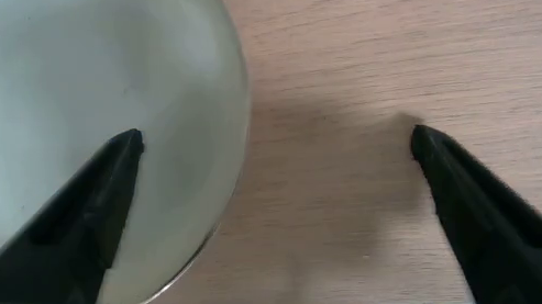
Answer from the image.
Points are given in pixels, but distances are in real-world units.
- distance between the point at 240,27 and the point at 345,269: 11 centimetres.
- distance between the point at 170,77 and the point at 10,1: 8 centimetres.
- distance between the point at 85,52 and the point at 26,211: 7 centimetres.
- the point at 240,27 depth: 14 centimetres.
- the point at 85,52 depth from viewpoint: 14 centimetres.
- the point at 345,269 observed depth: 14 centimetres.
